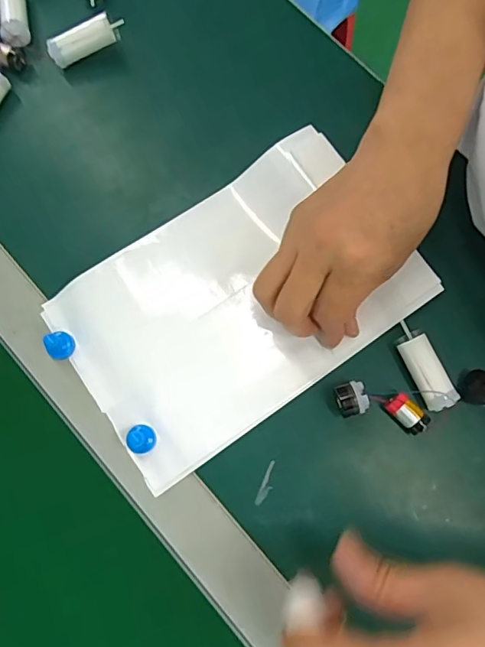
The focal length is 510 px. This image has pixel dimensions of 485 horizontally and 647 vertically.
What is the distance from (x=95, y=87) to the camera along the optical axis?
397 mm

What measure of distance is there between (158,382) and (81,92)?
23.8cm

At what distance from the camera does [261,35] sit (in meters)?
0.41

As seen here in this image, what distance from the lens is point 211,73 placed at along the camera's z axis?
406mm

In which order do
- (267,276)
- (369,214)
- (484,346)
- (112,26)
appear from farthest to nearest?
(112,26)
(484,346)
(267,276)
(369,214)

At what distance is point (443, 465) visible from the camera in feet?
1.10

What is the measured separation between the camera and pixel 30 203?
0.38 metres

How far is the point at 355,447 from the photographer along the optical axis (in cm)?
33.8

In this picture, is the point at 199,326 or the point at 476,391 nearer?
the point at 476,391

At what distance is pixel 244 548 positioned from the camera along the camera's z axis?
32.0 centimetres

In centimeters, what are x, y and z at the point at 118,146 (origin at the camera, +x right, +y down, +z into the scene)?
(-9.5, -13.6, 38.7)

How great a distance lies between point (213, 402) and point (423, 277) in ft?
0.55

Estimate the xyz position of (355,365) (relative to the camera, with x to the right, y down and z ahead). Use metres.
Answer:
(0.077, 0.029, 0.345)

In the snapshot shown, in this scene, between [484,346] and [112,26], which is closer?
[484,346]

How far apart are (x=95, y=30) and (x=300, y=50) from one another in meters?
0.16

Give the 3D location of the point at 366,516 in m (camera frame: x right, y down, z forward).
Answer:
(0.080, 0.125, 0.327)

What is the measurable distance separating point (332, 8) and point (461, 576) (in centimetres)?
71.8

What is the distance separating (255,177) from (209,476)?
21.2cm

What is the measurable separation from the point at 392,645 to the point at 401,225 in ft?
0.65

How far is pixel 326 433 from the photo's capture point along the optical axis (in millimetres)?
338

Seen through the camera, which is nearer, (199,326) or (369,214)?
(369,214)

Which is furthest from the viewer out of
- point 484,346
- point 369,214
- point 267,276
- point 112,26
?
point 112,26

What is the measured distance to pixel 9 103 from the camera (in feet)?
1.30
